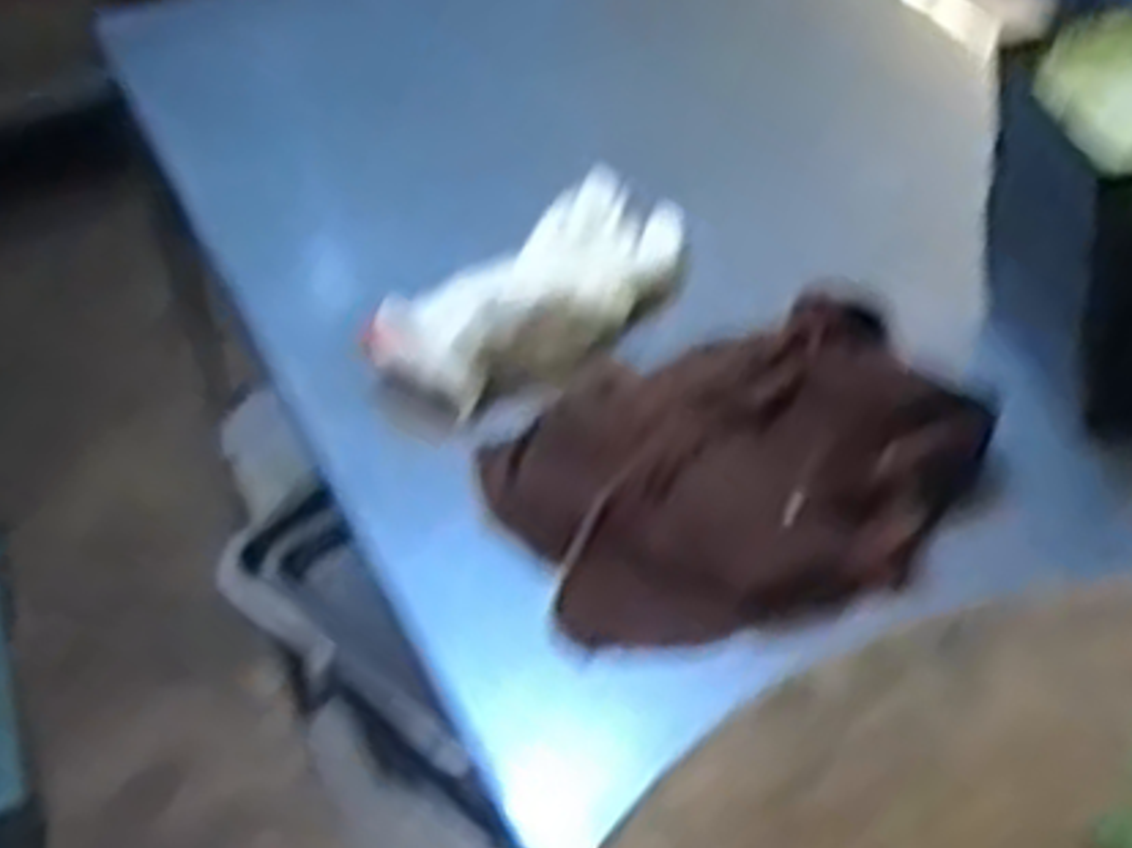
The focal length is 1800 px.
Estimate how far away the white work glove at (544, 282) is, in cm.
95.7
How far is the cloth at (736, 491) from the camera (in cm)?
82.4
